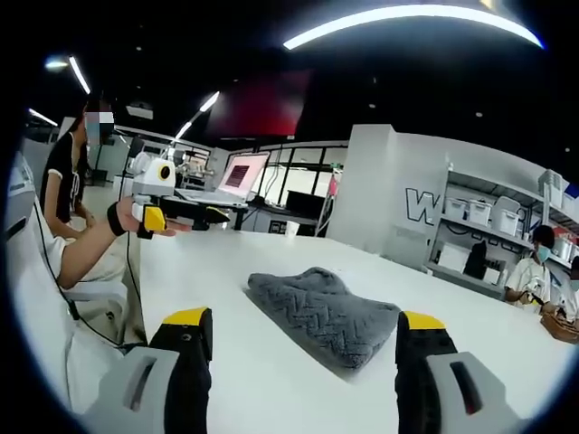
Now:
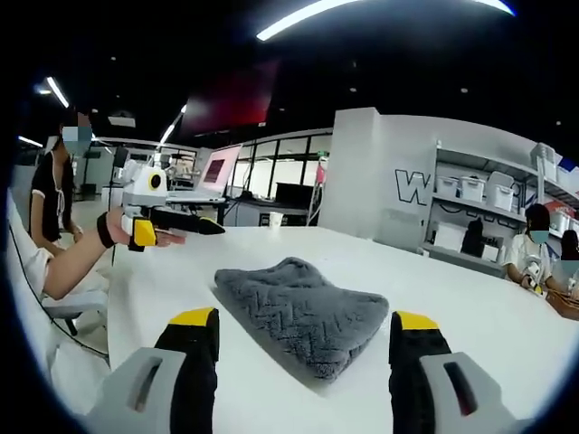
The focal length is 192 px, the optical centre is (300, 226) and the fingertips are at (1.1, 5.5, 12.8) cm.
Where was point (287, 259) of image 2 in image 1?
[312, 268]
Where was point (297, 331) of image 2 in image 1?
[333, 329]
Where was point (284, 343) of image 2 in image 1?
[321, 339]
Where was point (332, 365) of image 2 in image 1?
[362, 356]
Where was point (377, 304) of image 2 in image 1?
[393, 311]
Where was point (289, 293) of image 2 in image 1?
[323, 298]
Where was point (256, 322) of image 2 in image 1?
[294, 321]
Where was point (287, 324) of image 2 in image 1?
[323, 323]
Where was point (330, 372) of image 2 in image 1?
[360, 362]
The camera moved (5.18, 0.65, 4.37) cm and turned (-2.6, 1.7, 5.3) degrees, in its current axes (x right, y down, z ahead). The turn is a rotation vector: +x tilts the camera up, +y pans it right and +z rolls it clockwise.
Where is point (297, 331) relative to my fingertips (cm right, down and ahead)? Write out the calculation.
Same point in image 1: (333, 329)
Lens distortion: too large to triangulate
Depth by eye ≈ 18.8 cm
Right of the camera ≈ -0.3 cm
Down from the camera ≈ 11.6 cm
From the fingertips = (right, down, depth) − fingertips = (-0.3, 11.6, 18.8) − (1.1, 5.5, 12.8) = (-1.4, 6.1, 6.0) cm
Would the fingertips close on that exact spot? no
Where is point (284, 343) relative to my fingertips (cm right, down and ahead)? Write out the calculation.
Same point in image 1: (321, 339)
Lens distortion: too large to triangulate
Depth by eye ≈ 18.3 cm
Right of the camera ≈ -1.7 cm
Down from the camera ≈ 13.0 cm
From the fingertips = (right, down, depth) − fingertips = (-1.7, 13.0, 18.3) − (1.1, 5.5, 12.8) = (-2.8, 7.5, 5.5) cm
Would the fingertips close on that exact spot? no
